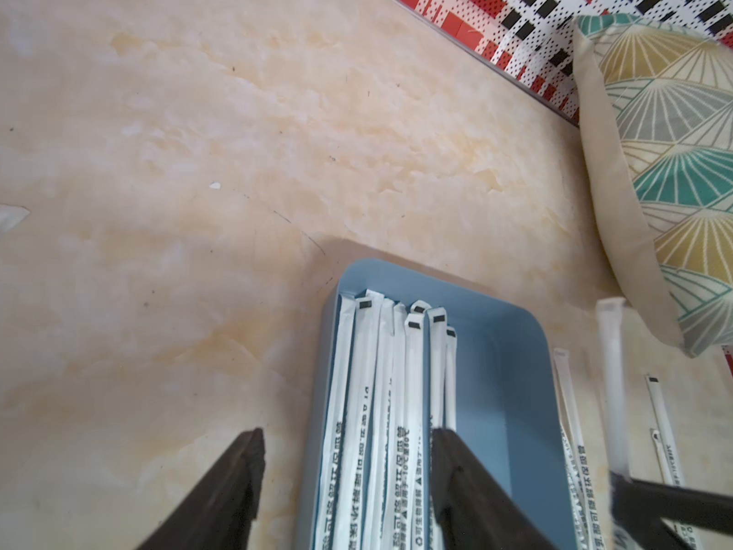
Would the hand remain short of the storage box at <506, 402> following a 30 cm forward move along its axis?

No

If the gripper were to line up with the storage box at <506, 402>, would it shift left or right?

Right

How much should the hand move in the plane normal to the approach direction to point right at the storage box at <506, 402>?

Right 13.5 cm, then down 11.7 cm

